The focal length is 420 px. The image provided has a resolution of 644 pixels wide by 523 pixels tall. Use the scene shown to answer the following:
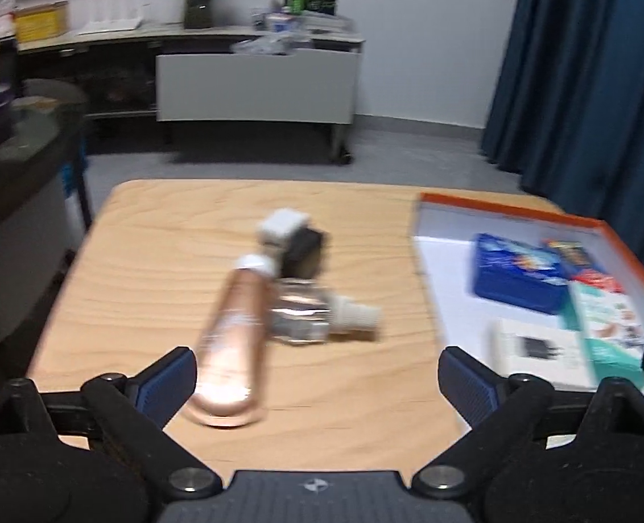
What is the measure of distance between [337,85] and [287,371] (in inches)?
44.25

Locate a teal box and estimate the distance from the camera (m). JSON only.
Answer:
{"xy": [605, 328], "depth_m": 0.285}

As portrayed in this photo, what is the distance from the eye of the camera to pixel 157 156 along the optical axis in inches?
53.90

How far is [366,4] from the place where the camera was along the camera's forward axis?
1.46 metres

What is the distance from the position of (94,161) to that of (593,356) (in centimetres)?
149.8

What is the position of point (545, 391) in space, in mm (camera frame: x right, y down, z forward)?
(53, 31, 87)

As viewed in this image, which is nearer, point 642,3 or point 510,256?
point 510,256

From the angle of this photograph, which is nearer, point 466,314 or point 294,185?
point 466,314

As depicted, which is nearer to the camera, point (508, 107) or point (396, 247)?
point (396, 247)

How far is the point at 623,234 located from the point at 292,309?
4.154 ft

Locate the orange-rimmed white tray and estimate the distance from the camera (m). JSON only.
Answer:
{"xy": [457, 276], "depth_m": 0.372}

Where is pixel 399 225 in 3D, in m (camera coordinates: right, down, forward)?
(0.081, -0.038, 0.439)

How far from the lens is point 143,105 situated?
127.5 cm

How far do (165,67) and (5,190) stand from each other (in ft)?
3.01

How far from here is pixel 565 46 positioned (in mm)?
1199

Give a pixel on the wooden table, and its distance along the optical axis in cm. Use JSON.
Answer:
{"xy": [149, 277], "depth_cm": 32.8}

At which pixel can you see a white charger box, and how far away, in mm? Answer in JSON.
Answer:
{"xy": [537, 353], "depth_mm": 265}

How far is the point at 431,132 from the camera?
1.86 meters

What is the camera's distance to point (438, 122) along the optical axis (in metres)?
1.83

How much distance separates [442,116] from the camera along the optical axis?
1.81 meters

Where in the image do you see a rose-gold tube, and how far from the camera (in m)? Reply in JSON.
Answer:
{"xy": [232, 347], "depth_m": 0.255}

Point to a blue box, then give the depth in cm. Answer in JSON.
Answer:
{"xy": [516, 274], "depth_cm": 33.2}

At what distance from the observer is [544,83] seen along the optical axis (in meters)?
1.41
